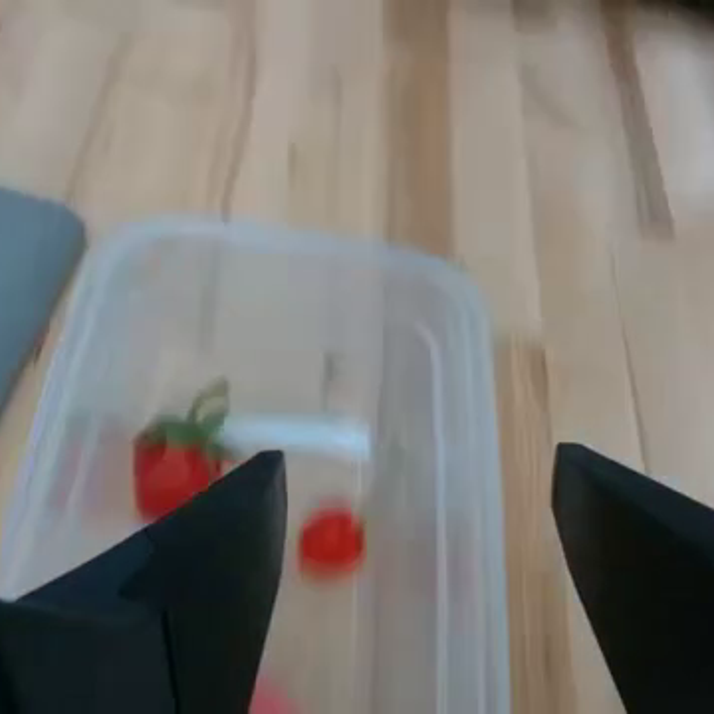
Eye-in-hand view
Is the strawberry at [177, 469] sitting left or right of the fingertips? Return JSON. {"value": "left"}
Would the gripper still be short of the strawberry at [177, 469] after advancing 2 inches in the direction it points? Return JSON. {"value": true}
